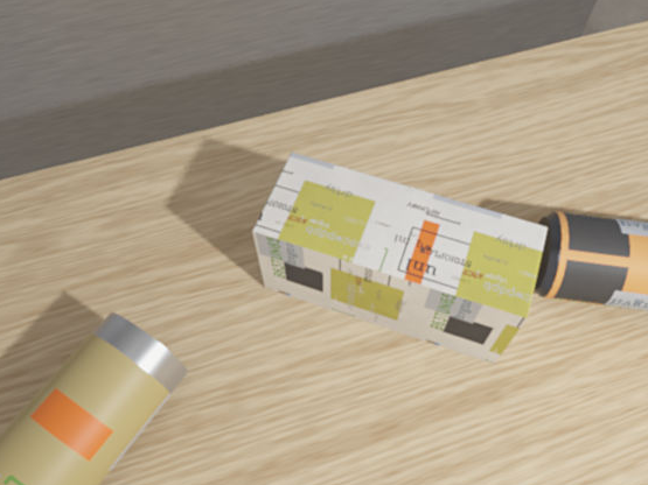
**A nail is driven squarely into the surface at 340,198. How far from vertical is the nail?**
0°

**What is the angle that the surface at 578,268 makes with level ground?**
43°

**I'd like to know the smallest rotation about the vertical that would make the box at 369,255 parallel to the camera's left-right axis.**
20°

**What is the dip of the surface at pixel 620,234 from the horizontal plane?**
8°

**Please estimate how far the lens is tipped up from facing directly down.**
29°

